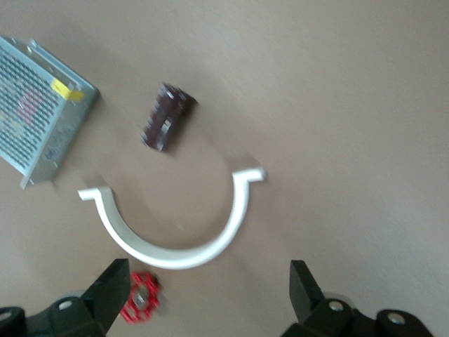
> If the gripper moved right, as seen from its wrist camera, would that carry it toward the white curved clip?
No.
> Which direction of camera yaw, right or left, would take the red valve handle farther from the middle of the image?
Right.
